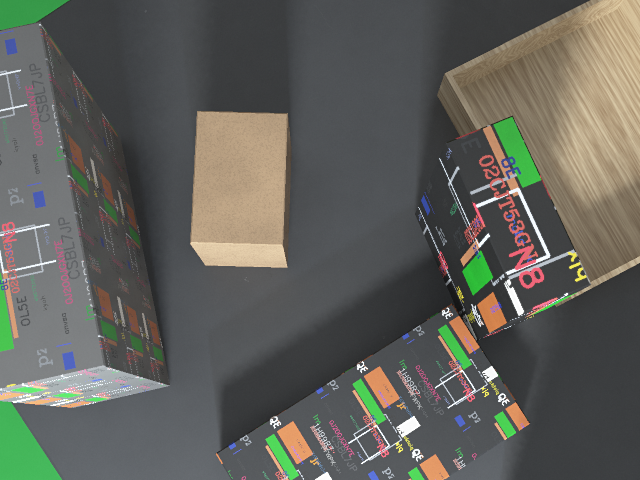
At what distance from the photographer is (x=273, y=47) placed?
0.740 metres

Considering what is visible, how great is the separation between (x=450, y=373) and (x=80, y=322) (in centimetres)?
26.4

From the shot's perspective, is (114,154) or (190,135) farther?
(190,135)

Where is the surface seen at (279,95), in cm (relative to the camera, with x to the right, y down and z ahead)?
(-2.8, -10.1, 73.4)

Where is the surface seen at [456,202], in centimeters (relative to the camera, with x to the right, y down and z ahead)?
(7.4, -2.0, 57.2)

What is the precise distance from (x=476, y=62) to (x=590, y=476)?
0.922 feet

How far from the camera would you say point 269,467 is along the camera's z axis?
65.5 cm

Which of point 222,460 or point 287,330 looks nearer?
point 222,460

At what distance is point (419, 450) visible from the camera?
65.7cm

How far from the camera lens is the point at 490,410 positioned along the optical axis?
66.1 centimetres

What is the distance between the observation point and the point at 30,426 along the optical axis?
69.4 cm

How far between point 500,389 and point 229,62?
0.291 m

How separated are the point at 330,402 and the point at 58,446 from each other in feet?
0.603

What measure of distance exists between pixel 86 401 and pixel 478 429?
0.248 meters

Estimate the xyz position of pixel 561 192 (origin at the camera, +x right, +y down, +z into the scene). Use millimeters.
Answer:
(165, -32, 718)

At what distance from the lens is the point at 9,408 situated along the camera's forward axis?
4.327 ft

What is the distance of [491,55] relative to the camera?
2.267ft

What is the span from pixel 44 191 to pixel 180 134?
233 millimetres

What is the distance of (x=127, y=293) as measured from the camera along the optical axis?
60.4 centimetres

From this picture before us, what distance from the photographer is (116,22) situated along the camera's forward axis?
0.744 meters
